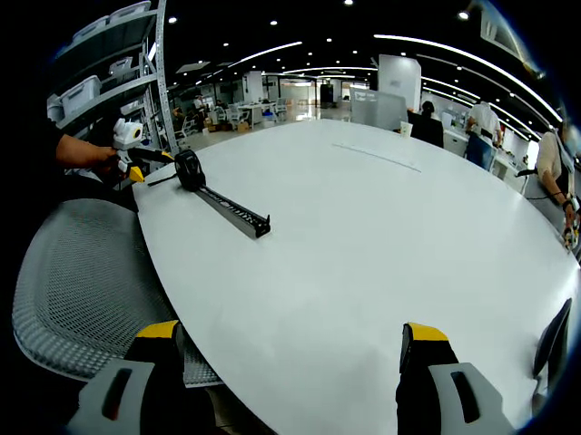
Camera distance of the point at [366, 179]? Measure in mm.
348

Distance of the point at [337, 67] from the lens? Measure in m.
3.990

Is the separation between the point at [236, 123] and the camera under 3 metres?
no

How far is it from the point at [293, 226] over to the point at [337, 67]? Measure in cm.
617.7

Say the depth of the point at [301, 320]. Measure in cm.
15.9

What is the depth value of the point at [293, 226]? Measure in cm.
25.5

